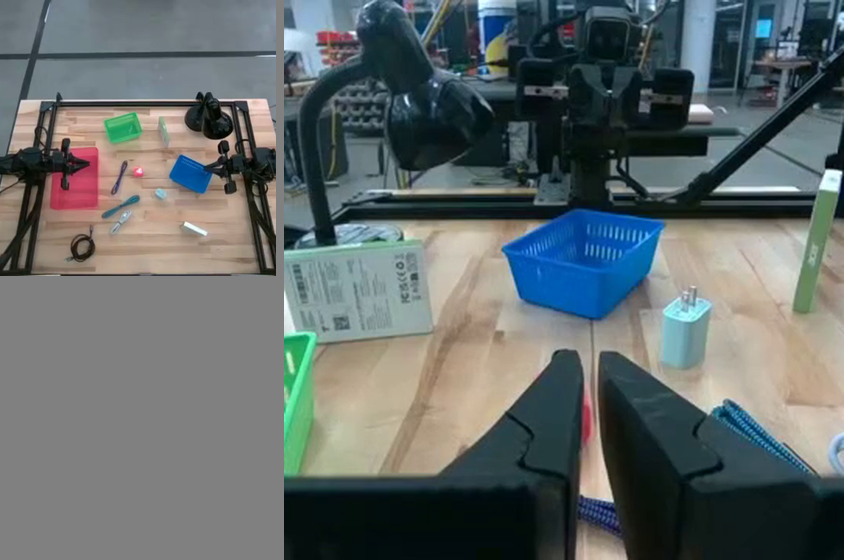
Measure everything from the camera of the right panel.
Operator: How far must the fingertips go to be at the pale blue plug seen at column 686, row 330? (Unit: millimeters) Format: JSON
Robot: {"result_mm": 293}
